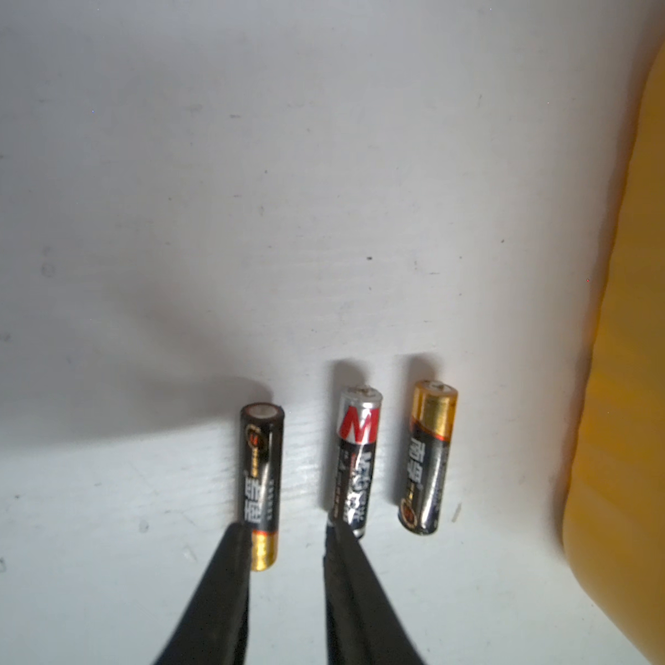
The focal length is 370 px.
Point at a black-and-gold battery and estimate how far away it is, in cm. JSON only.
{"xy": [262, 490], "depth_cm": 11.4}
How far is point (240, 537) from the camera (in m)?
0.09
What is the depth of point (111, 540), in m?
0.12
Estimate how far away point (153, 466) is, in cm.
12.0
